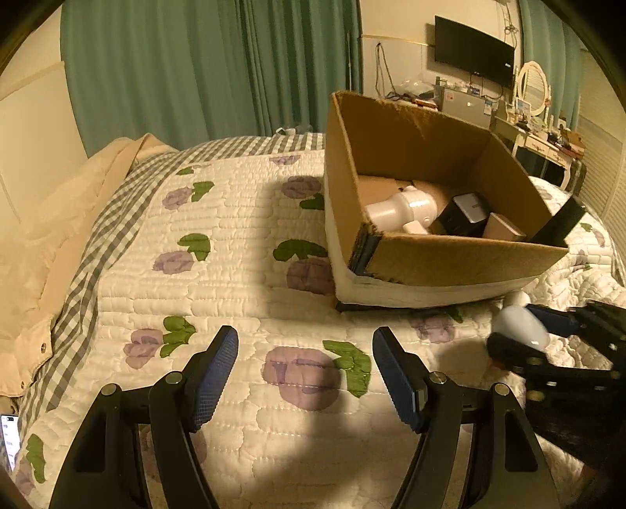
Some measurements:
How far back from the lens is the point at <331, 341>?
Roughly 16.0 cm.
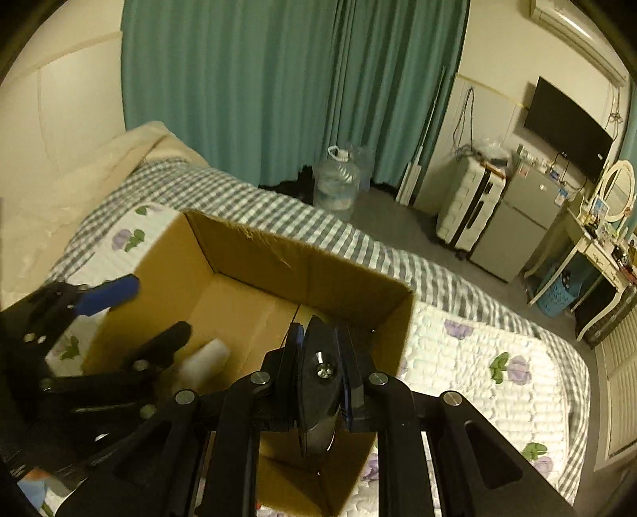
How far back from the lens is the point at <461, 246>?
Roughly 141.4 cm.
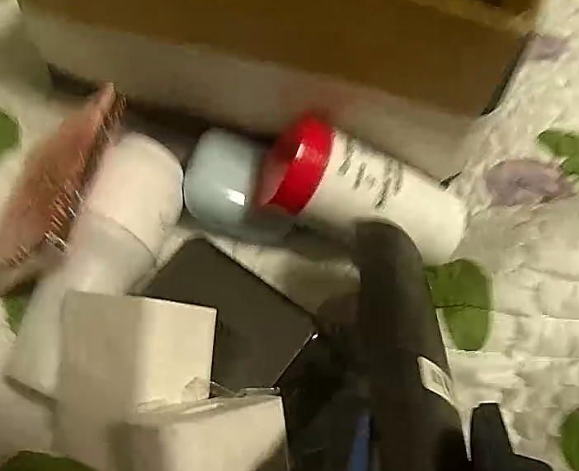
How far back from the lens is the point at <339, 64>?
Roughly 15.5 cm.
